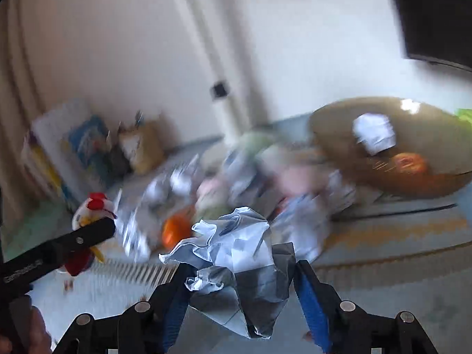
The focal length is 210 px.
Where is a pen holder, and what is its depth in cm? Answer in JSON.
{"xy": [139, 145], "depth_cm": 45.9}
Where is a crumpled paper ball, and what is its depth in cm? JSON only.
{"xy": [240, 262], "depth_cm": 9.7}
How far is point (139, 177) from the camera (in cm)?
51.6
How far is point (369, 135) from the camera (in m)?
0.274
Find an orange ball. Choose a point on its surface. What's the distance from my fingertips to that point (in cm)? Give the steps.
Where the fingertips would meet: pixel (244, 267), depth ≈ 12.9 cm
Orange ball: pixel (176, 230), depth ≈ 24.6 cm
Ahead = object depth - fingertip depth = 24.6 - 12.9 = 11.7 cm
Right of the fingertips ≈ -8.0 cm
Down from the fingertips ≈ -1.1 cm
Distance = √(ahead² + right² + down²) = √(11.7² + (-8.0)² + (-1.1)²) = 14.2 cm
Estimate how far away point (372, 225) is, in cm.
20.1
